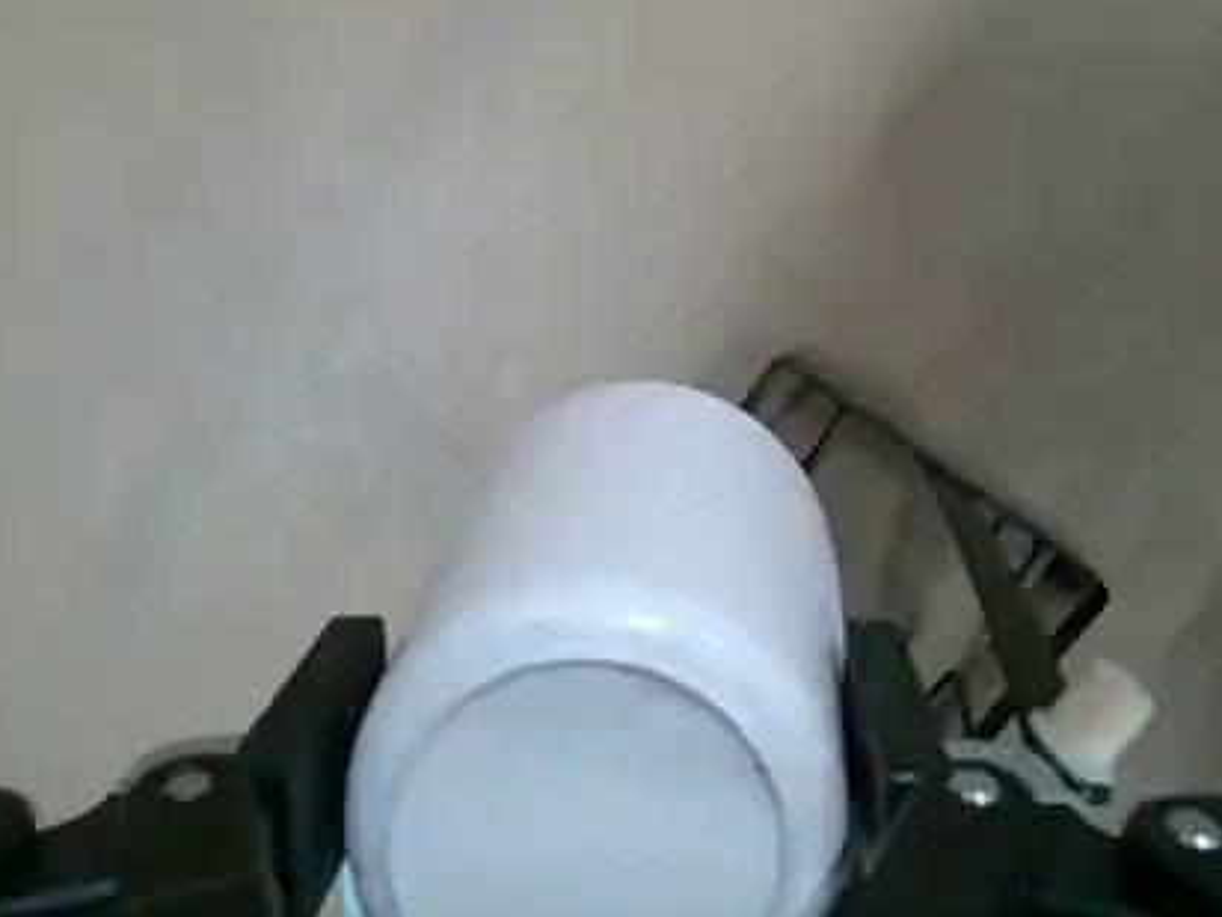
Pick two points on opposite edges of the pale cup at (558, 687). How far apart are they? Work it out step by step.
Real size ≈ 5.2 cm
Edges: (381, 687), (837, 687)
Size in pixels = 837 − 381 = 456 px
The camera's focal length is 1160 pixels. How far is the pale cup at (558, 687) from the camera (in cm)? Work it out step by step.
Depth = focal length × real size ÷ size in pixels = 1160 × 5.2 ÷ 456 = 13.2 cm
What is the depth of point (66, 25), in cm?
38.0
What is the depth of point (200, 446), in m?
0.395
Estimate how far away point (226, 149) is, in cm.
38.2
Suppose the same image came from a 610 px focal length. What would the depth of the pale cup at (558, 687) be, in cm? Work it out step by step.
Depth = focal length × real size ÷ size in pixels = 610 × 5.2 ÷ 456 = 7.0 cm
